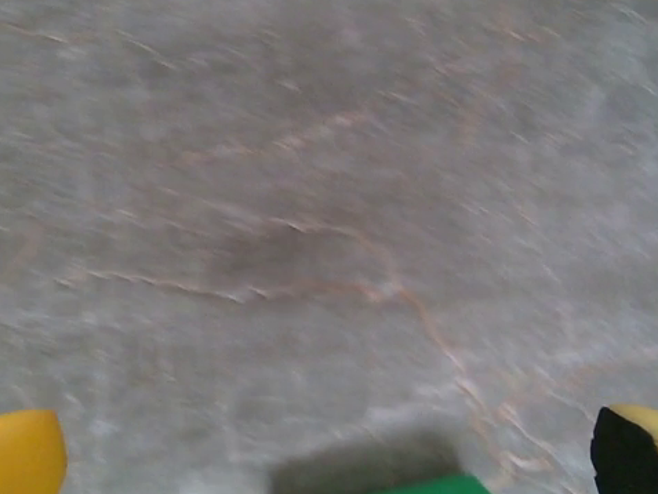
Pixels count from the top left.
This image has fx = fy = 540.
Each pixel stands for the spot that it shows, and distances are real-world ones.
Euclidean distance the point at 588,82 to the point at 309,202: 9.8 cm.
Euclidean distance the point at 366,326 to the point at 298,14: 9.7 cm.
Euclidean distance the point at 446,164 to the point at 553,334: 6.3 cm.
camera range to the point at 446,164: 16.9 cm.
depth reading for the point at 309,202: 16.4 cm.
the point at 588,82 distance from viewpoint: 17.4 cm.
